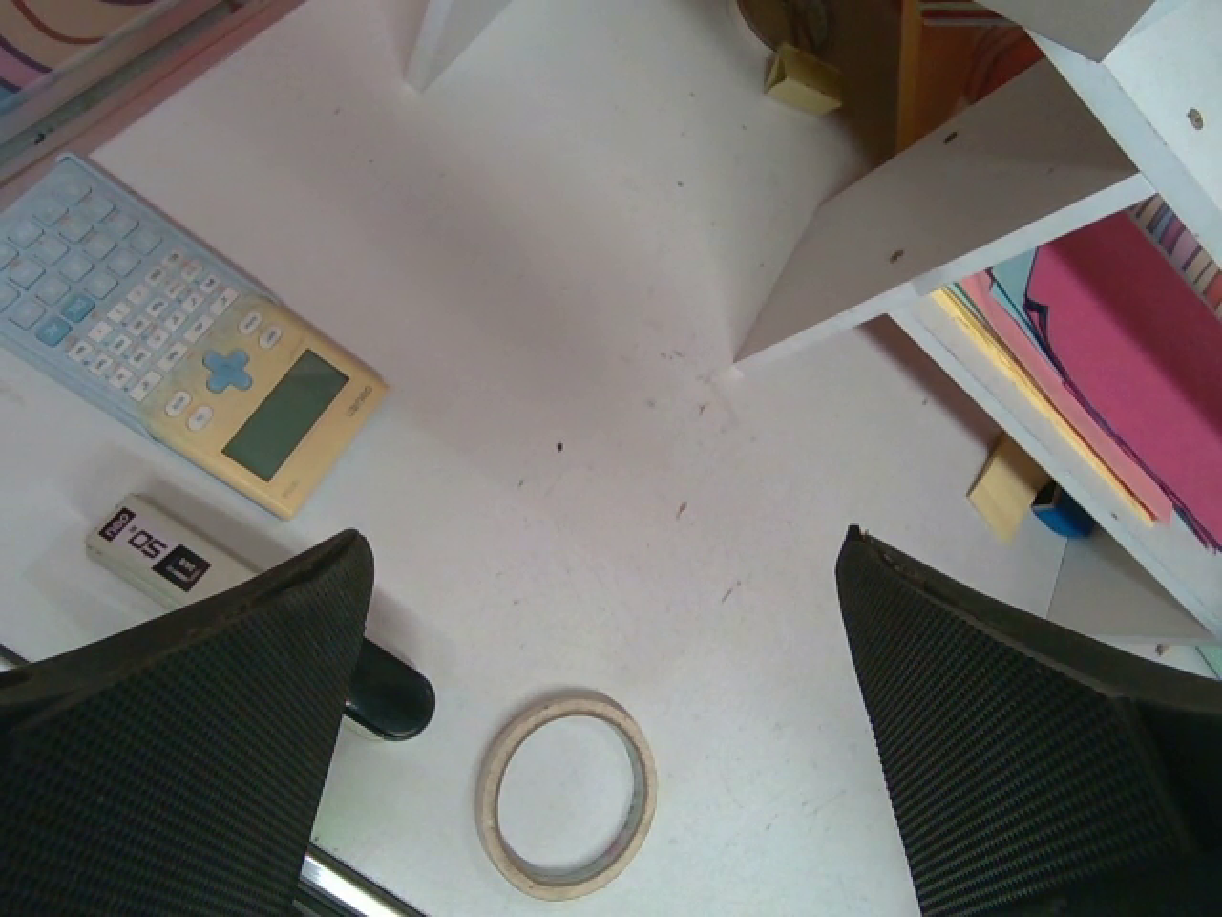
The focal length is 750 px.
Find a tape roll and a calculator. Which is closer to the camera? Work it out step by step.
Tape roll: at (541, 883), depth ≈ 35.1 cm
Calculator: at (121, 304), depth ≈ 30.7 cm
Depths: 30.7 < 35.1
Closer: calculator
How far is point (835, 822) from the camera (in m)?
0.439
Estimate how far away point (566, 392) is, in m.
0.410
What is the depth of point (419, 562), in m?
0.358
